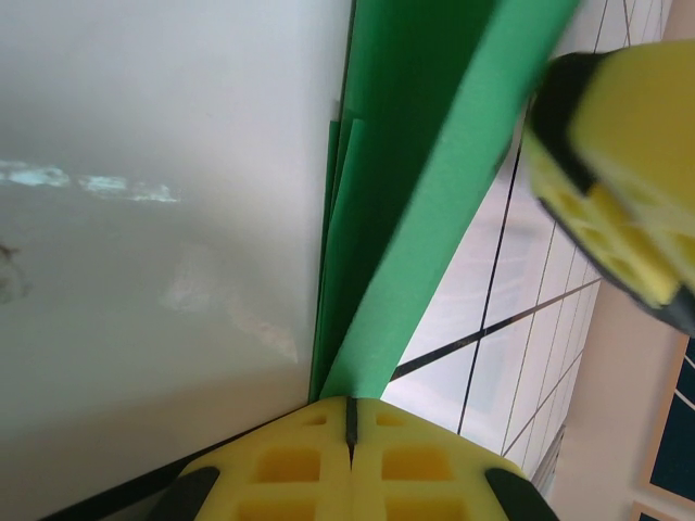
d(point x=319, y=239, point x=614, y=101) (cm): 5
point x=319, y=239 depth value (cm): 8
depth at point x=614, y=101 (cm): 6
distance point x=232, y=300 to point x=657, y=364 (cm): 67
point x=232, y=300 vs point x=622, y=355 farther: point x=622, y=355
